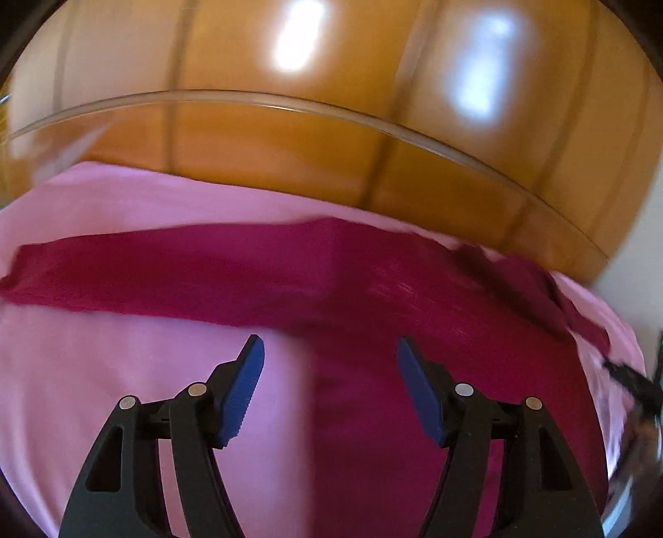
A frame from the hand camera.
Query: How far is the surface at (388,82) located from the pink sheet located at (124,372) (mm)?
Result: The distance is about 527 mm.
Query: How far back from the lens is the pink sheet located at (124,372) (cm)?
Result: Estimated at 13.5 cm.
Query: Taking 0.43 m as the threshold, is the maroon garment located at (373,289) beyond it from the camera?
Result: No
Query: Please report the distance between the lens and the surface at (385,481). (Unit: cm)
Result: Close to 13.1 cm.
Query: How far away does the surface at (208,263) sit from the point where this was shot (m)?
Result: Somewhere near 0.229 m.
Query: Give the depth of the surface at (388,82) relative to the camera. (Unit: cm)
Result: About 34.2 cm from the camera.
